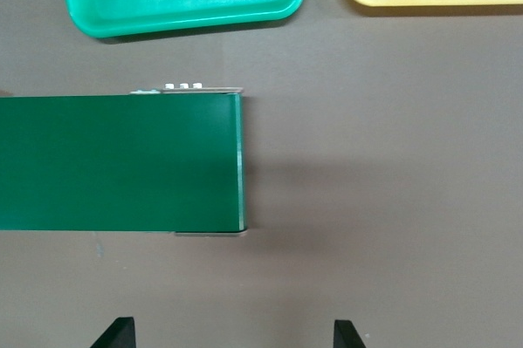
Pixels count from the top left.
Prompt: State the lateral offset of the green tray seen at (101, 16) with respect to the gripper tips. Answer in cm. Round it. Write numbers in words.
Response: Left seventeen centimetres

Prompt: In its own camera frame, must the tool tip rise or drop to point straight at the green tray seen at (101, 16)?
Response: Up

Prompt: how far forward must the claw go to be level with the green tray seen at (101, 16)
Answer in cm. Round it. Write numbers in words.
Response: Twenty-five centimetres

